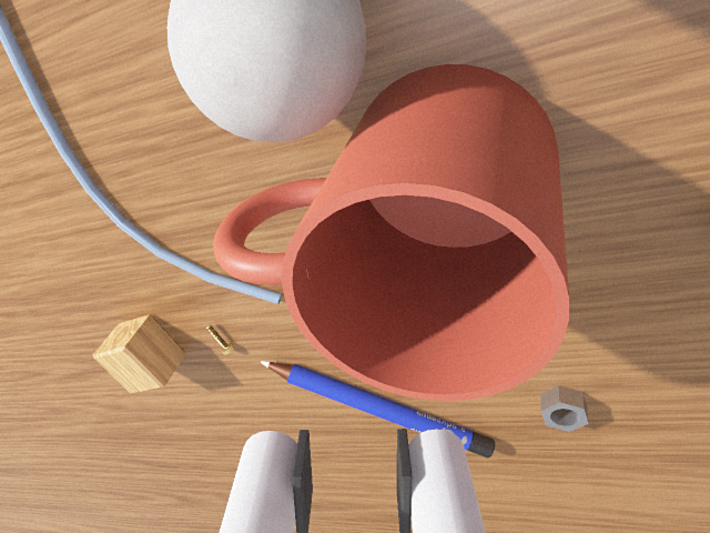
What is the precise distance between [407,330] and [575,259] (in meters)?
0.08

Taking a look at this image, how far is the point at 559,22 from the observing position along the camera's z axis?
161 mm

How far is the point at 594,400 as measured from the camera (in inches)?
10.05

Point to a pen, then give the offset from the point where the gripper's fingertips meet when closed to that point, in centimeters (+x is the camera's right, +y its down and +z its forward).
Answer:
[379, 405], offset (1.4, 3.1, 16.5)

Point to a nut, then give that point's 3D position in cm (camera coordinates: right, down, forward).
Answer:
(564, 416), at (10.1, 7.3, 26.0)

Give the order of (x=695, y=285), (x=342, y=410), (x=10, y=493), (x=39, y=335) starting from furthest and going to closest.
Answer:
(x=10, y=493) > (x=39, y=335) > (x=342, y=410) > (x=695, y=285)

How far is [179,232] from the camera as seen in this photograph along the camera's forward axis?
0.26 meters

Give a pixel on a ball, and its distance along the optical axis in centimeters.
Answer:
(267, 62), 13.3 centimeters

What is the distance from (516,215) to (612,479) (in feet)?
0.78

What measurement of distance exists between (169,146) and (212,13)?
105 mm

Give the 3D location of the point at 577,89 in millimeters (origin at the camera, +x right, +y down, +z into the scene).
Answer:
(71, -56, 171)

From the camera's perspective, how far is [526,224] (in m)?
0.12

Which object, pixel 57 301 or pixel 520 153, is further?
pixel 57 301

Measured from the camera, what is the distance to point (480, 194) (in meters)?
0.12

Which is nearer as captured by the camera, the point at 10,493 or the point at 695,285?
the point at 695,285

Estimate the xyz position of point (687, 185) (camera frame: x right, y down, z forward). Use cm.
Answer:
(11.2, -2.7, 18.1)

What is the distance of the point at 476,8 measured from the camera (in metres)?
0.16

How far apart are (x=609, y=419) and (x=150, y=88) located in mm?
255

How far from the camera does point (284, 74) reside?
0.445 feet

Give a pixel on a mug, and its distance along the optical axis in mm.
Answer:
(426, 258), 211 mm

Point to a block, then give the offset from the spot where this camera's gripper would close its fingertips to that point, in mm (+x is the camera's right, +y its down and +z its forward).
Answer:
(140, 354), offset (-115, 4, 166)

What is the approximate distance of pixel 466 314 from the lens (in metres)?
0.18

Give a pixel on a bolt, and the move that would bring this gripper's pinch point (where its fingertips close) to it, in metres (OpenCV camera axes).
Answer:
(225, 345), offset (-0.071, 0.000, 0.173)
